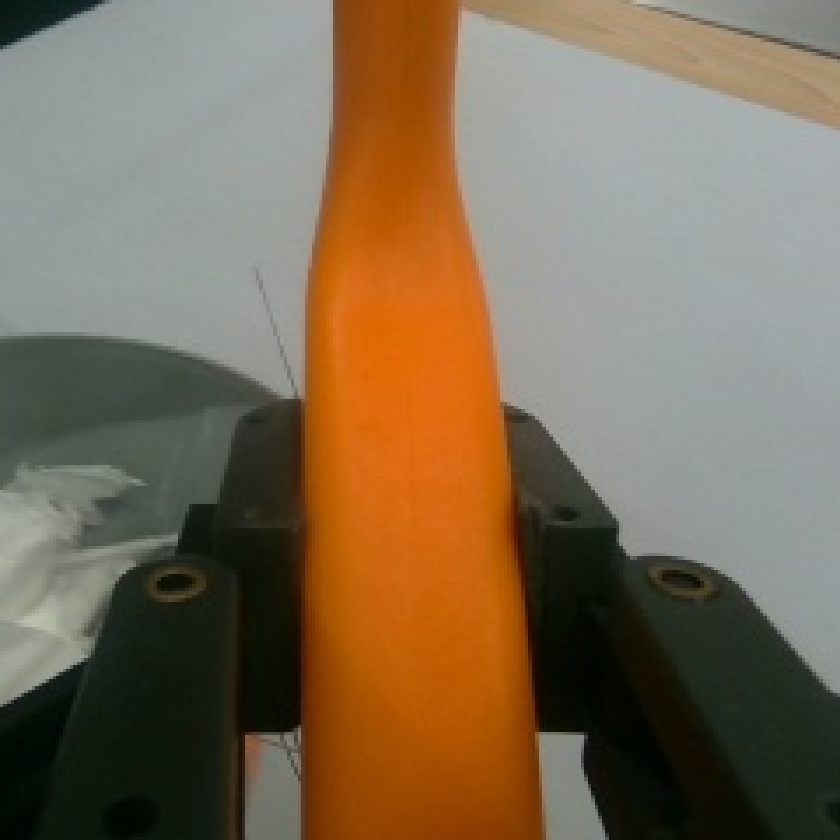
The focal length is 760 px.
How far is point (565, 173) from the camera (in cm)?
30.6
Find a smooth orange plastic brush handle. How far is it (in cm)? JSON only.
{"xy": [421, 719], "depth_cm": 7.2}
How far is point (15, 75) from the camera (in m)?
0.389
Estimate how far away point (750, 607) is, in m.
0.069
